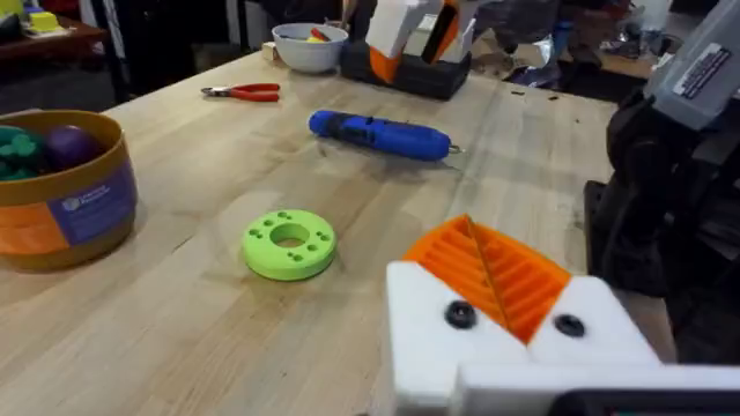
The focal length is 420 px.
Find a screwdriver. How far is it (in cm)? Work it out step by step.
Location: (379, 132)
Endpoints: (308, 123), (450, 147)
Apparent size = √((450 − 308)² + (147 − 123)²) = 144 px
Physical size ≈ 20.8 cm
Depth = focal length × physical size / apparent size = 420 × 20.8 / 144 = 60.7 cm
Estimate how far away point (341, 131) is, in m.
0.604
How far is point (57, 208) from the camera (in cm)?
33.6
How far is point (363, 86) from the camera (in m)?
0.829
